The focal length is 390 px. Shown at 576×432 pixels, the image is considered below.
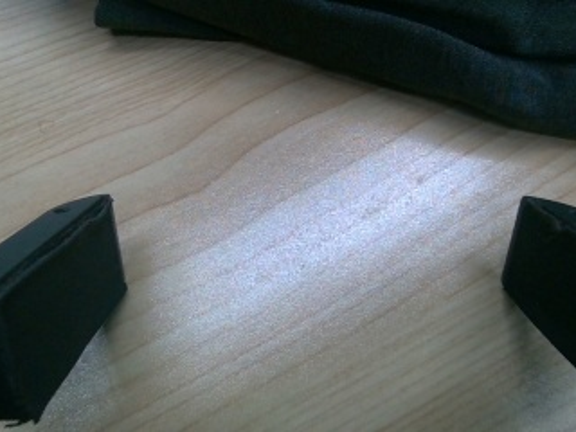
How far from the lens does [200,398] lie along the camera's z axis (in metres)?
0.089

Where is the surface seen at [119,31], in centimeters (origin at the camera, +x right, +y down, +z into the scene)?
(-5.5, -6.1, 12.8)

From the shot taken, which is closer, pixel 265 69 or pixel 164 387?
pixel 164 387

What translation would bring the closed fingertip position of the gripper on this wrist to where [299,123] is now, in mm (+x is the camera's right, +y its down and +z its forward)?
(-6, -30, 5)

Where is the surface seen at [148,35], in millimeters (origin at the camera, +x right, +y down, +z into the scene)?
(-46, -59, 128)

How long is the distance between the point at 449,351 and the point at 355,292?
26mm

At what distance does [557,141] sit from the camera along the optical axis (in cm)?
11.7

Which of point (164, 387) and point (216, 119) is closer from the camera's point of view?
point (164, 387)

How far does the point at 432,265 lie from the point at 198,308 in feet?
0.199

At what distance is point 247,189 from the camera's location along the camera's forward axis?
10.8cm

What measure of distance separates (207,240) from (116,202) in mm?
28

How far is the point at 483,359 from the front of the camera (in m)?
0.094

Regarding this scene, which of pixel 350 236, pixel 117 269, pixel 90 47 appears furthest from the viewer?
pixel 90 47

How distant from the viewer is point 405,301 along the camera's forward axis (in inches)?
3.86

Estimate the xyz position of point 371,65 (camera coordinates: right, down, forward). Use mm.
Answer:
(25, -44, 115)

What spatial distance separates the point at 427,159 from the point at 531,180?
0.100ft

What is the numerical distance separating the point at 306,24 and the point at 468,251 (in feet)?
0.252

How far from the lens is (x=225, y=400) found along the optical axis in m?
0.089

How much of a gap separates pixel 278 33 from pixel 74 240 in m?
0.083

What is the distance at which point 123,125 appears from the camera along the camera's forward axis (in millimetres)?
115

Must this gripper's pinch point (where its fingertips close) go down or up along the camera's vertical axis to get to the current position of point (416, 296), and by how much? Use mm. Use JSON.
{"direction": "down", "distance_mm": 18}

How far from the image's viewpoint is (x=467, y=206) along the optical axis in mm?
108

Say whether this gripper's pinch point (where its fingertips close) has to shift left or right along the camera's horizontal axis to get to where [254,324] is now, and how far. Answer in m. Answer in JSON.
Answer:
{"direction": "left", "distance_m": 0.018}

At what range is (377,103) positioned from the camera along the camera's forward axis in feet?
0.393

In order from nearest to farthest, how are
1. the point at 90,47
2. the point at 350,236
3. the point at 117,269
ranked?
the point at 117,269 < the point at 350,236 < the point at 90,47

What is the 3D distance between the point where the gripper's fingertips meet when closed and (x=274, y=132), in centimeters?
3.0
